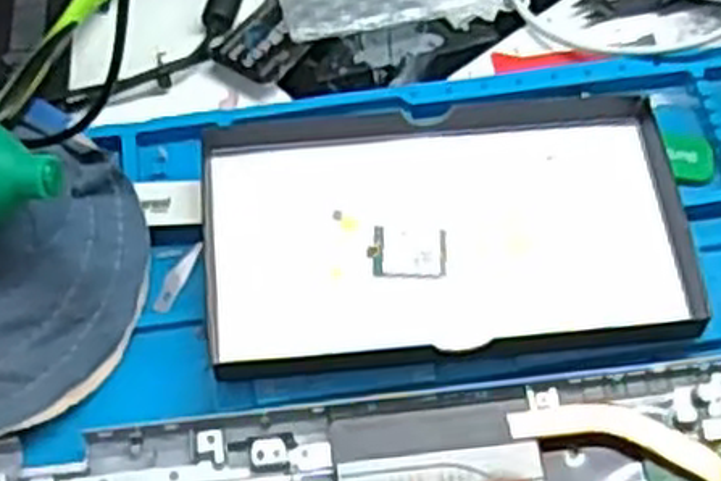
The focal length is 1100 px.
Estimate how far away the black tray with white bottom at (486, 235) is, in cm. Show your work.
Opposite edges: (202, 258), (686, 216)
Actual size ≈ 18.6 cm
Apparent size = √((686 − 202)² + (258 − 216)²) = 486 px
Distance from the camera = focal length × actual size / apparent size = 1100 × 18.6 / 486 = 42.1 cm
